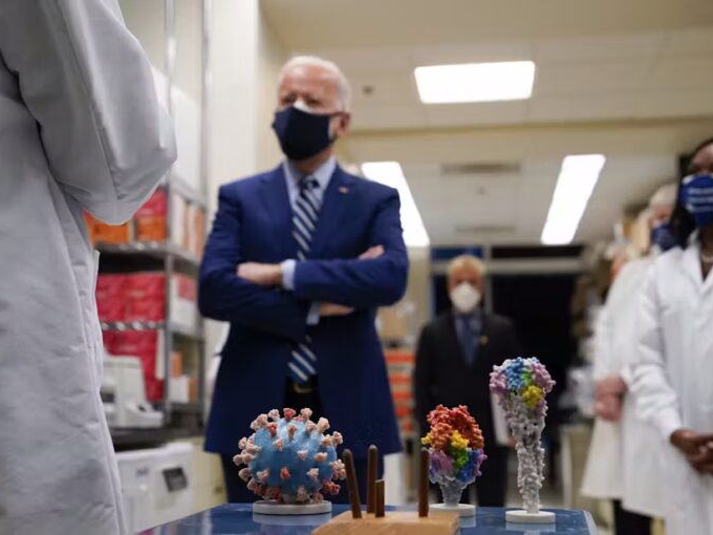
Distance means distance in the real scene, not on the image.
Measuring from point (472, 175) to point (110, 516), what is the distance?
7556 millimetres

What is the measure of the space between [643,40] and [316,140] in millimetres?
3943

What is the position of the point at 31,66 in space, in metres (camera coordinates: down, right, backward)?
(-0.24, -0.39, -1.16)

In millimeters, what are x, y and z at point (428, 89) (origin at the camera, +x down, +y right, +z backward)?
(-1148, 464, -6260)

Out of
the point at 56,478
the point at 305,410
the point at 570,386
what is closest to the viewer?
the point at 56,478

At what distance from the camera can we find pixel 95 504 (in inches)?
42.8

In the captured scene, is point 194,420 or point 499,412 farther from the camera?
point 194,420

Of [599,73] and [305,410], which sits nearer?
[305,410]

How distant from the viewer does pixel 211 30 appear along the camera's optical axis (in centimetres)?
220

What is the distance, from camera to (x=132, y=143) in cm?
120

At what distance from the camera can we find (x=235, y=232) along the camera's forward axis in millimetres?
2076

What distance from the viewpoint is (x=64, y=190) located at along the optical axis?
4.02 feet

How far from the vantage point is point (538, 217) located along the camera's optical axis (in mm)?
9966

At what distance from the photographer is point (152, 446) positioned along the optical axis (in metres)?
3.06

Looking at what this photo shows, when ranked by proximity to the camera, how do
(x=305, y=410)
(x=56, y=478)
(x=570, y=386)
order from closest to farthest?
(x=56, y=478) → (x=305, y=410) → (x=570, y=386)

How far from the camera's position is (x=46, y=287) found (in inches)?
43.5

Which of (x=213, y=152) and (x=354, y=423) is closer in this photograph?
(x=354, y=423)

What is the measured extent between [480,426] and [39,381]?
1.91 feet

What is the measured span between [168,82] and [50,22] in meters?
1.07

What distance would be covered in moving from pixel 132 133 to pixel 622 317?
4.12m

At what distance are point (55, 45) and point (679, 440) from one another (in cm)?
199

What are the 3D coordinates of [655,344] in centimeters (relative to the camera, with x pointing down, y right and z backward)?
(22, 86, -279)

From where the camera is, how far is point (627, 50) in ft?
18.6
